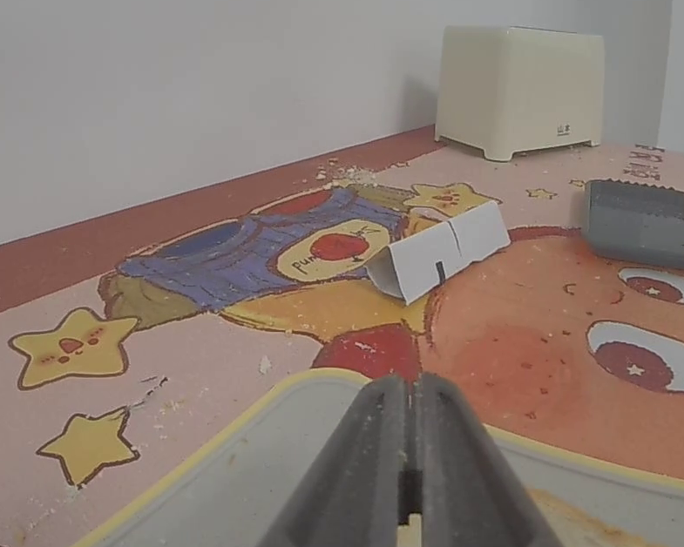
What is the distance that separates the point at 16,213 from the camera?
0.992 ft

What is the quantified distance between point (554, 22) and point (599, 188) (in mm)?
959

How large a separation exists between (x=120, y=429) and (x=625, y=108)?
4.935 ft

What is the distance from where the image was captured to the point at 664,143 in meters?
1.070

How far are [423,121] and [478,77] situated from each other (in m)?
0.190

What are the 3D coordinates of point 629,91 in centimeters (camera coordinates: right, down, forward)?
(89.3, -52.9, 114.7)

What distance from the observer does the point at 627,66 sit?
3.697 ft

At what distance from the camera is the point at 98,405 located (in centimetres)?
18.2

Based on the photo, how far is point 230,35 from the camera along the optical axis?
378 mm

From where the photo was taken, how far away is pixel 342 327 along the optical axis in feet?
0.770

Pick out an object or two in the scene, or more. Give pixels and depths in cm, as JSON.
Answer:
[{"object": "folded white card", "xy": [439, 253], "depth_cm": 26.3}, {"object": "grey tray", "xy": [648, 226], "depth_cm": 31.8}, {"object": "toaster", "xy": [522, 86], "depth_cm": 46.4}]

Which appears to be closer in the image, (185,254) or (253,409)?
(253,409)

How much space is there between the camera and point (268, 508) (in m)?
0.143

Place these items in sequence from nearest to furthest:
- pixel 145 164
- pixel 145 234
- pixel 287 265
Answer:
1. pixel 287 265
2. pixel 145 234
3. pixel 145 164

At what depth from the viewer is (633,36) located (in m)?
1.081

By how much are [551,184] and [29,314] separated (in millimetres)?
450

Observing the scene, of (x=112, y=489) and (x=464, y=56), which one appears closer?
(x=112, y=489)

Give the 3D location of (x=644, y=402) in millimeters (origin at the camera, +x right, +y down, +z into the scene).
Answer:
(125, 62, 171)
